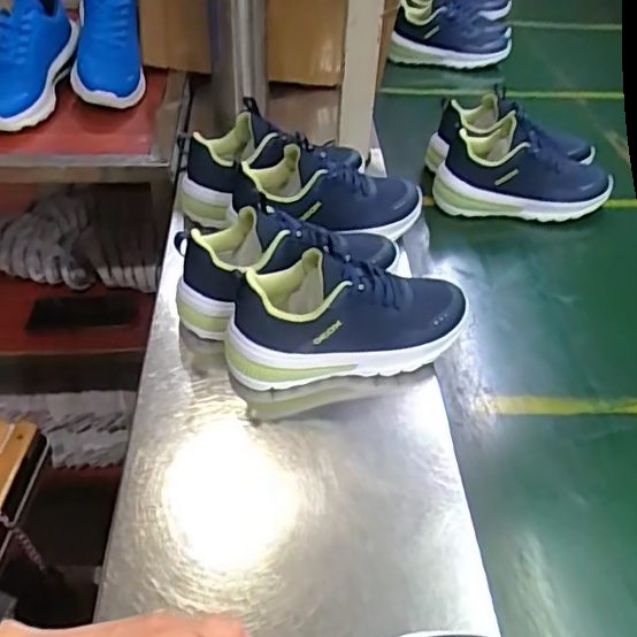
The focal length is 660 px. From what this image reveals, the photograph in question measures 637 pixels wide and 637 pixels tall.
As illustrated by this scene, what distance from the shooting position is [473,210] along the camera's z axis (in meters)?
0.856

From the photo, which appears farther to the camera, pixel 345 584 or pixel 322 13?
pixel 322 13

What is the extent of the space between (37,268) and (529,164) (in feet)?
2.556

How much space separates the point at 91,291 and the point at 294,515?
724mm

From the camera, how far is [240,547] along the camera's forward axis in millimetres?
474

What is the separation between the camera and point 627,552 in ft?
1.734

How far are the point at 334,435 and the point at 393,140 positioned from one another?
0.676 m

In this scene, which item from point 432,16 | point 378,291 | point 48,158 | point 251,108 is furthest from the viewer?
point 432,16

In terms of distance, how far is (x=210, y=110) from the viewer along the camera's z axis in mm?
1075

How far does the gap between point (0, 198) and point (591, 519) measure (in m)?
1.017

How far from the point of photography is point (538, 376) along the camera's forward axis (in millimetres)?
648

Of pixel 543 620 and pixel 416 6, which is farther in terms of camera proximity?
pixel 416 6

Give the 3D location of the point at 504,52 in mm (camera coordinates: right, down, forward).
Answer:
(346, -496, 1225)

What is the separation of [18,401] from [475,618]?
0.955 meters

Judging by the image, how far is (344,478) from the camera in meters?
0.514

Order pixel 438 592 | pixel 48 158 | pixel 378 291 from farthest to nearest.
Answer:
1. pixel 48 158
2. pixel 378 291
3. pixel 438 592

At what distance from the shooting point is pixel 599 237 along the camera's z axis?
84.2 cm

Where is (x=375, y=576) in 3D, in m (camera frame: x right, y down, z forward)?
(0.040, 0.181, 0.460)

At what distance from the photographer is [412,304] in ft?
1.957

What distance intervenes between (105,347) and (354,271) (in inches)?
22.41

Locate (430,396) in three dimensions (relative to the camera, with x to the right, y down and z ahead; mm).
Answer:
(100, 70, 589)

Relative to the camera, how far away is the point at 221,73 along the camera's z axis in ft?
3.408
